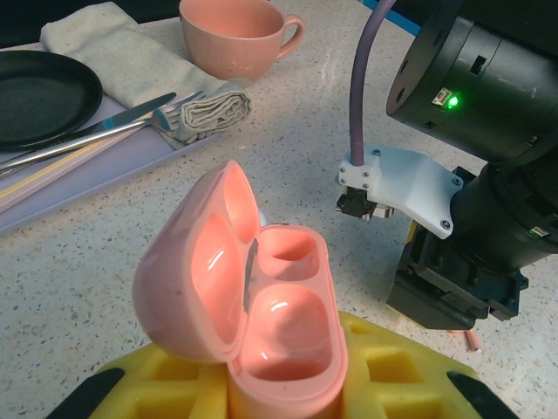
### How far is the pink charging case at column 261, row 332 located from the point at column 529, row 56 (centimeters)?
approximately 13.1 centimeters

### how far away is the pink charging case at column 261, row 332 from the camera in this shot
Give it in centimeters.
approximately 6.8 centimeters

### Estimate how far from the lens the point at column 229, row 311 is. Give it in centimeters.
approximately 6.4 centimeters

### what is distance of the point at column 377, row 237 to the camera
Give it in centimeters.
approximately 31.9 centimeters

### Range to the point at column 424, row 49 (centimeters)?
approximately 13.9 centimeters

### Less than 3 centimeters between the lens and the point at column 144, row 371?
no

